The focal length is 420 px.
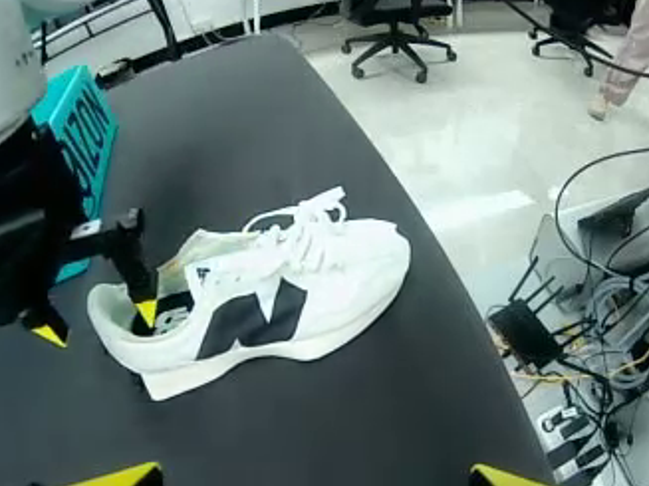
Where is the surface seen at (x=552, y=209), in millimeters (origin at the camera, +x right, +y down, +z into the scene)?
(890, -169, 1474)

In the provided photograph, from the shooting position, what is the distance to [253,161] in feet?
1.89

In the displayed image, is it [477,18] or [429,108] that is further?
[477,18]

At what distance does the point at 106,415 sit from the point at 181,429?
92 millimetres

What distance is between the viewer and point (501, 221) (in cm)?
145.4

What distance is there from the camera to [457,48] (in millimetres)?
2464

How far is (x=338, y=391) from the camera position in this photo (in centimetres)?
34.6

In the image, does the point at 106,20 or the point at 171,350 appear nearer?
the point at 171,350

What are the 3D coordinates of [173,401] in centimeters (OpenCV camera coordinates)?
(-14.4, 14.6, 35.6)

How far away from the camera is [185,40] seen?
2.99m

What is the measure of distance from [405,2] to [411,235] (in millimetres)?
1976

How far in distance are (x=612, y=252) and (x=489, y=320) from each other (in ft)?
1.30

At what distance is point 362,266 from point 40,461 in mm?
390

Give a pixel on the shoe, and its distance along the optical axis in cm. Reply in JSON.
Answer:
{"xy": [260, 294], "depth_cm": 32.7}

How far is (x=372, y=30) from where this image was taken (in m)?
2.74

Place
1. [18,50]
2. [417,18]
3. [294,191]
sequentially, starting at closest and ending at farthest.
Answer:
1. [18,50]
2. [294,191]
3. [417,18]

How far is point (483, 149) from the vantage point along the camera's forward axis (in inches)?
68.39

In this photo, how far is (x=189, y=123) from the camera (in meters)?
0.68
